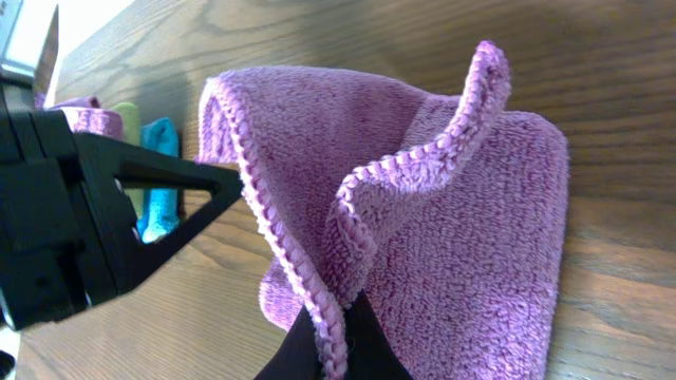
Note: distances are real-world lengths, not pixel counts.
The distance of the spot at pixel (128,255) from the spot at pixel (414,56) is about 180mm.
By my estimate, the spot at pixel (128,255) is 130mm from the camera.
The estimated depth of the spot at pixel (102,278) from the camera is 121mm.
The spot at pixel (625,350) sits 134mm from the camera.
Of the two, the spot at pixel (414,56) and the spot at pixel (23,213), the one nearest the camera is the spot at pixel (23,213).
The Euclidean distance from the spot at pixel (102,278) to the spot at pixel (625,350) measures 200mm.
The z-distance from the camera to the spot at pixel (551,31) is 162mm.
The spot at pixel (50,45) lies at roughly 143mm from the camera.
